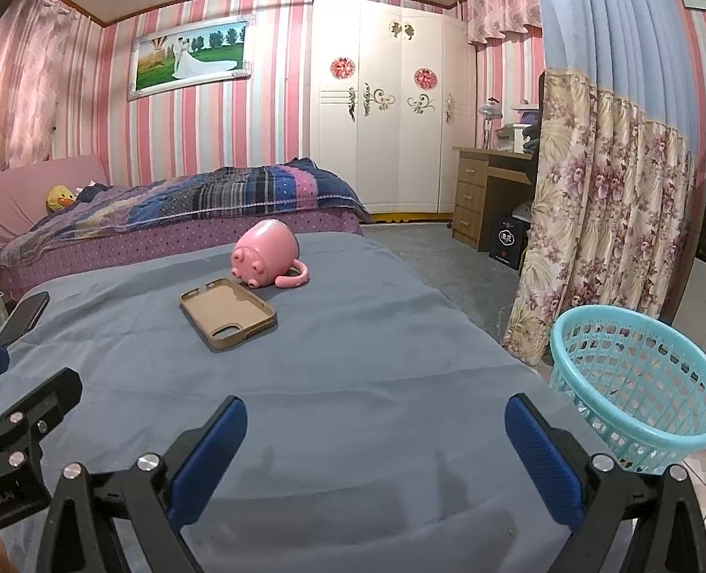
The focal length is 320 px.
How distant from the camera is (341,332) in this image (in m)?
0.301

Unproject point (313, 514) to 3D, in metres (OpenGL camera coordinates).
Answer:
(-0.024, -0.124, -0.139)

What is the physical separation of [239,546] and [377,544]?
0.074 meters

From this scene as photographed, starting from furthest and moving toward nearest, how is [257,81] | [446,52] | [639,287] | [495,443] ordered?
1. [257,81]
2. [446,52]
3. [639,287]
4. [495,443]

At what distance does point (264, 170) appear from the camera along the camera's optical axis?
1912 mm

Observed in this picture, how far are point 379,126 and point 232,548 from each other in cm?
285.5

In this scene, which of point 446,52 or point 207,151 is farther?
point 207,151

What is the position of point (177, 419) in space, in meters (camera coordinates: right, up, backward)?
(-0.134, -0.097, -0.195)

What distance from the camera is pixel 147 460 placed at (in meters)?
0.062

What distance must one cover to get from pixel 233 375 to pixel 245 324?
8.0cm

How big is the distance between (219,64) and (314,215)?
2534 mm

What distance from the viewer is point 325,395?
226 millimetres

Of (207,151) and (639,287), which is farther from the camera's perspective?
(207,151)

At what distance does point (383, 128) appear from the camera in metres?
2.513

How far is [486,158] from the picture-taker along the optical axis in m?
1.895

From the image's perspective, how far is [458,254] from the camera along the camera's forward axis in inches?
82.60

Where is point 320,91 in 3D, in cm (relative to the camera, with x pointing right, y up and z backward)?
(-29.6, 162.5, -226.4)

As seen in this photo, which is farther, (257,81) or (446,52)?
(257,81)

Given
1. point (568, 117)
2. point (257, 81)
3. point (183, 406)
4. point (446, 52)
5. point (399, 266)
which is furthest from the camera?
point (257, 81)

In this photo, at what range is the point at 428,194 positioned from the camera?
2858mm

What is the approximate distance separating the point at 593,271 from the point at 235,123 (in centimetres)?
316.6

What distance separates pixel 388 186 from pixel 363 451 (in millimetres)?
2777

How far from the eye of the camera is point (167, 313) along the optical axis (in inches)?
13.39
